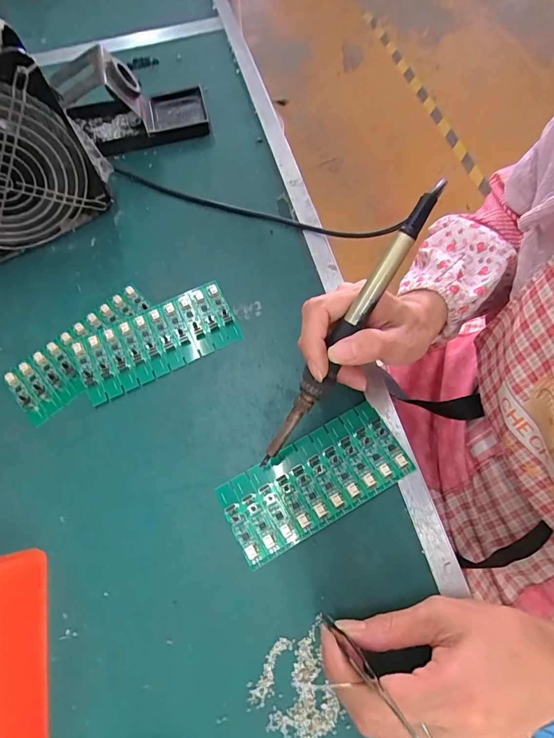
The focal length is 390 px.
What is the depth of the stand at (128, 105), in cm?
42.3
